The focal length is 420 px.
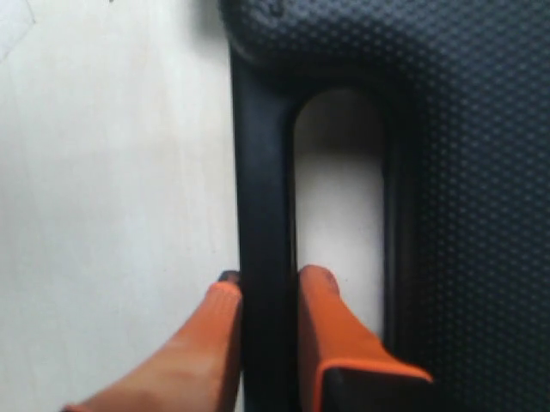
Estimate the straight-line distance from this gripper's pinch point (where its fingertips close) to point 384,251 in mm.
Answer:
37

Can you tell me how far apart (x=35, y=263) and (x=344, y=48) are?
0.13m

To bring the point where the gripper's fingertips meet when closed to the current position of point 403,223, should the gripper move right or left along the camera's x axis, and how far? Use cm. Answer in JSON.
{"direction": "right", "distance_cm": 3.4}

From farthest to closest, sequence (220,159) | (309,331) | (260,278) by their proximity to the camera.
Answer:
(220,159) → (260,278) → (309,331)

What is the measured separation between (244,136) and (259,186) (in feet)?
0.04

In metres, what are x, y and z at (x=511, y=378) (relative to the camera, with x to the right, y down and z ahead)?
(0.057, 0.045, 0.102)

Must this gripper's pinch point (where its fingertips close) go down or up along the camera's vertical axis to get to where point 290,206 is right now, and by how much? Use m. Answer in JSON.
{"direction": "up", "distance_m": 0.028}

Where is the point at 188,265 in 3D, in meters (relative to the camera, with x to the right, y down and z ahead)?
(-0.029, 0.026, 0.144)

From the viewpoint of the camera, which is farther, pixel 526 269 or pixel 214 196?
pixel 214 196

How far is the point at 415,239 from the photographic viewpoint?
0.10 meters

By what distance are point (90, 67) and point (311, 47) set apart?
0.278ft

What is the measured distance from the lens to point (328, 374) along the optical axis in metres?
0.07

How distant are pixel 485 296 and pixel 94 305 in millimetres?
125

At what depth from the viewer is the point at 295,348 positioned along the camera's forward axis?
7.8 cm

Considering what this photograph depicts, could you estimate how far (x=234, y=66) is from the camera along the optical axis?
10.1 cm

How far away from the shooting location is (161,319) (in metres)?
0.15

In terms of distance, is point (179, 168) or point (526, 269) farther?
point (179, 168)

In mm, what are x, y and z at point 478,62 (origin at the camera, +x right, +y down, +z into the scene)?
(43, -27, 91)

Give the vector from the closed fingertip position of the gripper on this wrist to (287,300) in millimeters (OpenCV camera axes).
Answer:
(4, -6, -23)

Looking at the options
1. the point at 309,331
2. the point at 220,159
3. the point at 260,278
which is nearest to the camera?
the point at 309,331

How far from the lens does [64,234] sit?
150 millimetres

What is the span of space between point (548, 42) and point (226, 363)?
0.09 m

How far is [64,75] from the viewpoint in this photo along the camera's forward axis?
14.2 centimetres

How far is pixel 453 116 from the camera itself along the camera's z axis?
0.307 feet

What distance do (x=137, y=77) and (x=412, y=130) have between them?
0.09 m

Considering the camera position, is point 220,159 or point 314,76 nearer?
point 314,76

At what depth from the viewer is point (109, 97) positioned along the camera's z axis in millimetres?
140
